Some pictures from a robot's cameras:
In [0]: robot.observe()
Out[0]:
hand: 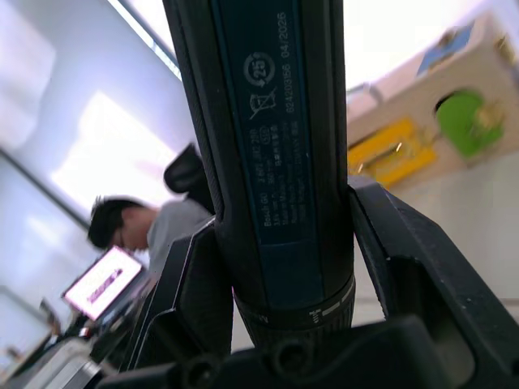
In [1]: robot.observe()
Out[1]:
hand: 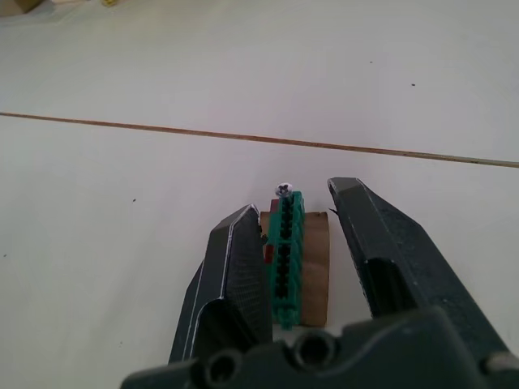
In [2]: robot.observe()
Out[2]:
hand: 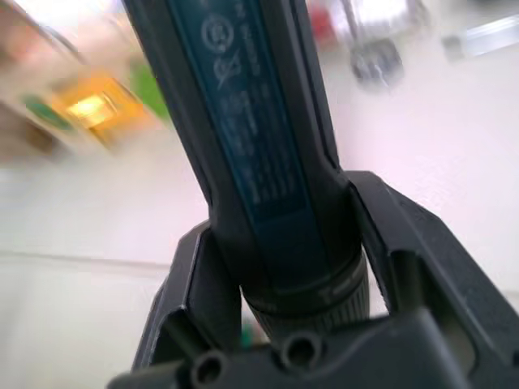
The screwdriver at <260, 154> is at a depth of 63 mm.
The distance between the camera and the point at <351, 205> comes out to 75 mm.
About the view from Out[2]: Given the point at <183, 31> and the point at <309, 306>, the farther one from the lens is the point at <309, 306>.
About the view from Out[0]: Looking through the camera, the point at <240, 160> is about 65 mm away.
